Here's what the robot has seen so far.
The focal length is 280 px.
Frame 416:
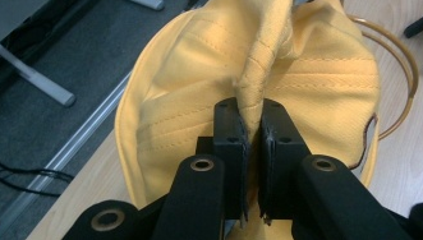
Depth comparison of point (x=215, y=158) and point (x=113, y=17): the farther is point (x=113, y=17).
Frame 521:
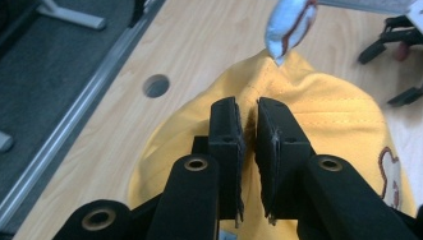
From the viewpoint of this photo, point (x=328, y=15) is 489mm away.
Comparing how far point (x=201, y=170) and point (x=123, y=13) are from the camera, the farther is point (x=123, y=13).
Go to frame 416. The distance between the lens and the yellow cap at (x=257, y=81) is 94mm.
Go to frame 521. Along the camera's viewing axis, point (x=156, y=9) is 1480mm out.
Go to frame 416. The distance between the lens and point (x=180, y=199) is 61mm.
